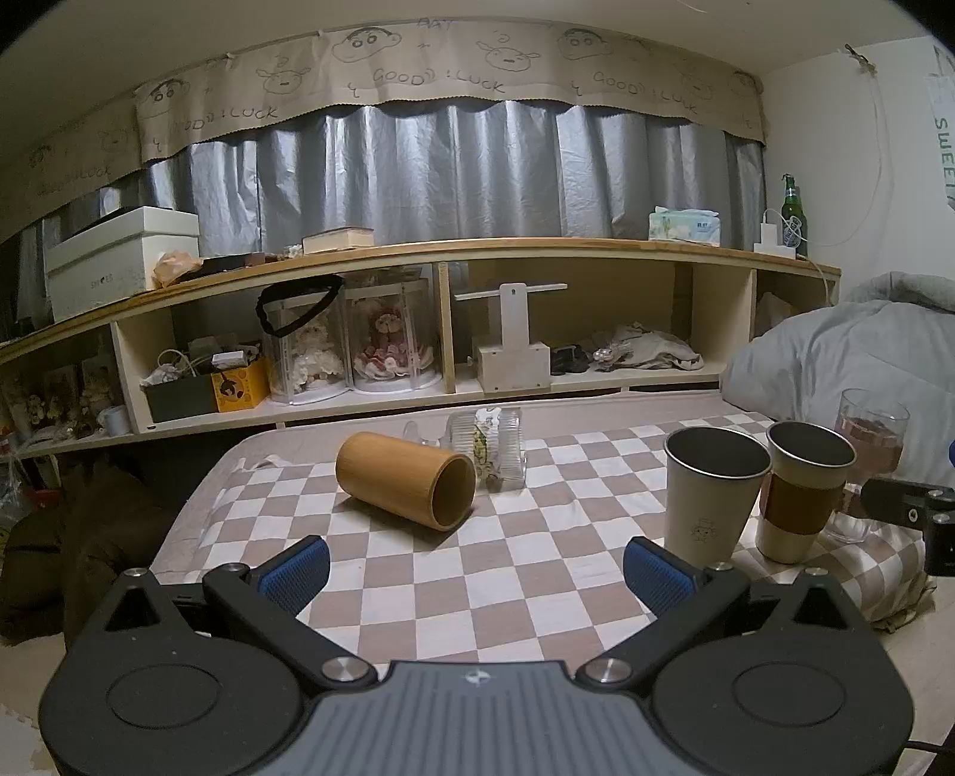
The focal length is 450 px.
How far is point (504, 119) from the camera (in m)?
0.898
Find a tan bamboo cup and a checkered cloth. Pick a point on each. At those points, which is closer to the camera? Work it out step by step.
Tan bamboo cup: pixel (422, 483), depth ≈ 36.3 cm
Checkered cloth: pixel (529, 578), depth ≈ 32.8 cm
Compare the depths: 32.8 < 36.3
Answer: checkered cloth
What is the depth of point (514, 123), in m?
0.900
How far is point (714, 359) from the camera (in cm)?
100.3
